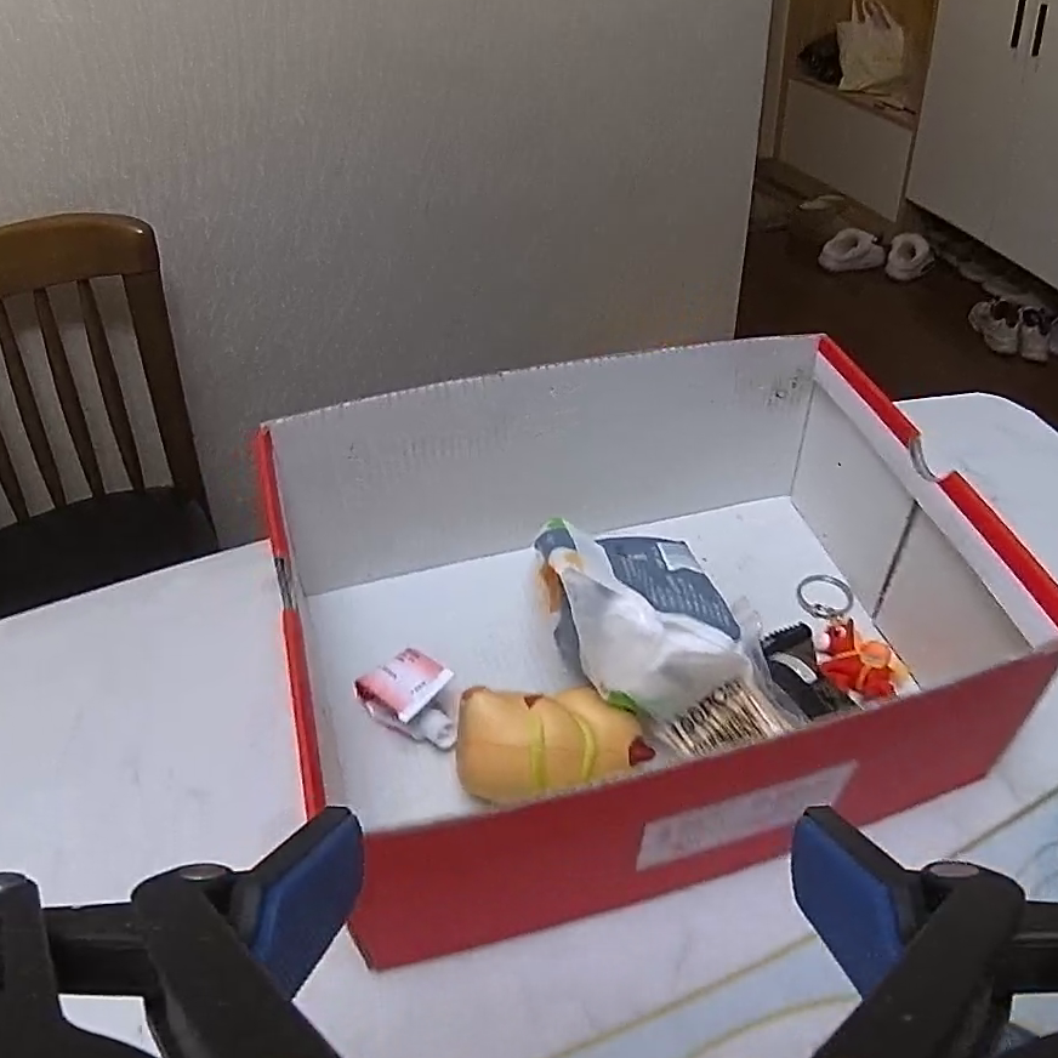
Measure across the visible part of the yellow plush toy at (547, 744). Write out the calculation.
Physical size ~ 7.6 cm
Endpoints: (456, 744), (646, 744)
Size in pixels = 646 - 456 = 190 px
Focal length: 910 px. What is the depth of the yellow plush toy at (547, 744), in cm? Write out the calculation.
Distance = focal length * physical size / size in pixels = 910 * 7.6 / 190 = 36.4 cm
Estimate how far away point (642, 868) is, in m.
0.317
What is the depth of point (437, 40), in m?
0.911
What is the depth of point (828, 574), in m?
0.477
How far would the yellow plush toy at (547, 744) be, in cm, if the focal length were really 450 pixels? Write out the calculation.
Distance = focal length * physical size / size in pixels = 450 * 7.6 / 190 = 18.0 cm
